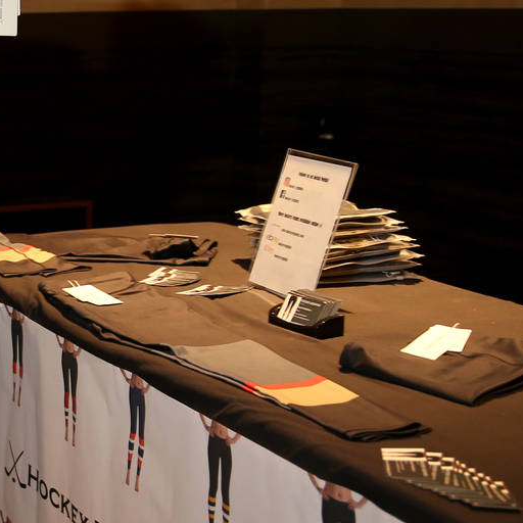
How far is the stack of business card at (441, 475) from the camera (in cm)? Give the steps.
Opposite edges: (380, 452), (518, 503)
Physical span ≈ 16.5 cm
Span in pixels = √((518 - 380)² + (503 - 452)²) = 147 px
Focal length ≈ 1180 px
Depth = focal length · physical span / span in pixels = 1180 · 16.5 / 147 = 132.4 cm
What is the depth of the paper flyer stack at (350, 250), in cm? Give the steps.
Opposite edges: (236, 212), (420, 261)
Physical span ≈ 36.5 cm
Span in pixels = √((420 - 236)² + (261 - 212)²) = 190 px
Depth = focal length · physical span / span in pixels = 1180 · 36.5 / 190 = 226.7 cm
